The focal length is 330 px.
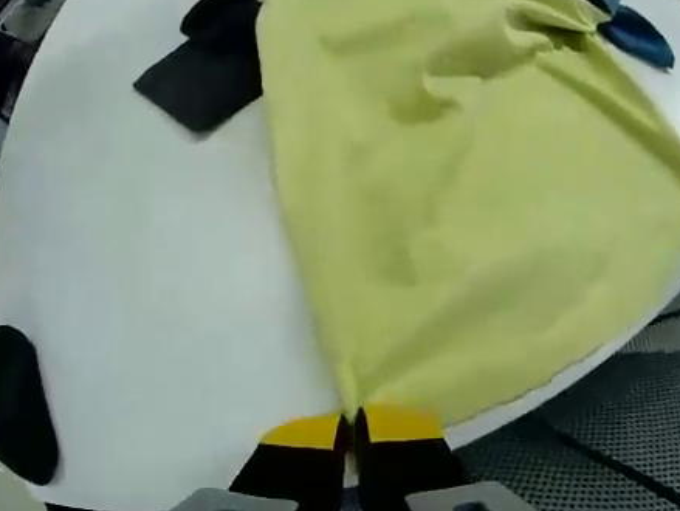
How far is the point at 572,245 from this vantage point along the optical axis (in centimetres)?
12.9

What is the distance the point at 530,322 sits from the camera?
12.7 cm

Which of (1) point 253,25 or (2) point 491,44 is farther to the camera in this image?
(1) point 253,25

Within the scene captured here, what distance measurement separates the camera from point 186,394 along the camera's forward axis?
0.127 m

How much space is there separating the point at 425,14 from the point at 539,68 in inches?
3.39

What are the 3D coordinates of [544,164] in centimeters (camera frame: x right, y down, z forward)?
(10.6, -4.7, 14.2)

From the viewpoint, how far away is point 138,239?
144mm

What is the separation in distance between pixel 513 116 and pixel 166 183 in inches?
7.34

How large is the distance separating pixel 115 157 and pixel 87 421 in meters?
0.154

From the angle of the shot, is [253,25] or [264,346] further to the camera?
[253,25]

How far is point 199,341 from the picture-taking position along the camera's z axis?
133mm

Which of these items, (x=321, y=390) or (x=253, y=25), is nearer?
(x=321, y=390)

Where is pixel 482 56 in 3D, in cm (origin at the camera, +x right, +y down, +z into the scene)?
(7.7, -10.7, 14.1)

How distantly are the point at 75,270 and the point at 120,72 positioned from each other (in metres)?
0.152

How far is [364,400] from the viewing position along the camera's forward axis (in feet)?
0.390

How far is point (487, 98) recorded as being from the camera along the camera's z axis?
14.8 centimetres

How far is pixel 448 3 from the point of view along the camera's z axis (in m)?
0.130

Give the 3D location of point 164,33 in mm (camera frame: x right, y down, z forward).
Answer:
(-135, -174, 185)

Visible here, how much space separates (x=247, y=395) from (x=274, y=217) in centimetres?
7.9

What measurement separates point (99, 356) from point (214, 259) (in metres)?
0.085

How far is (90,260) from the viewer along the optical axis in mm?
143
